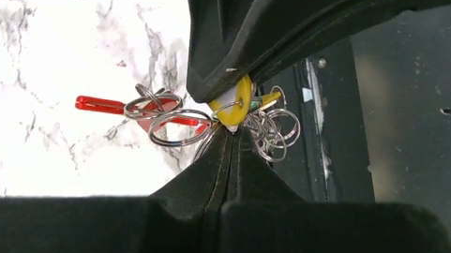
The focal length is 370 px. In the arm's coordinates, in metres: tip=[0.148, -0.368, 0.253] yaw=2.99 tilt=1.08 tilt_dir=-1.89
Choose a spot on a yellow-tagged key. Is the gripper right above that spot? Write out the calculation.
Yellow-tagged key: pixel (234, 111)
Spot straight below the gripper: (172, 146)
Offset right in the image ≈ -0.007 m, ignoring height (the point only appears right of the landing spot because of the viewpoint)
Offset up in the image ≈ 0.007 m
Image right, in the arm's axes = (cos(yaw), sin(yaw)) = (cos(2.99), sin(2.99)) = (-0.989, 0.151)
Image up, in the arm's axes = (-sin(yaw), cos(yaw)) = (-0.151, -0.989)
Move = offset right × image right + offset up × image up = -0.007 × (-0.989, 0.151) + 0.007 × (-0.151, -0.989) = (0.006, -0.008) m
Goal = tip + move = (0.148, -0.368) + (0.006, -0.008) = (0.154, -0.376) m
Length of the move = √(0.006² + (-0.008)²) = 0.010 m
Lined up (within 0.02 m)? 0.010 < 0.02, so yes
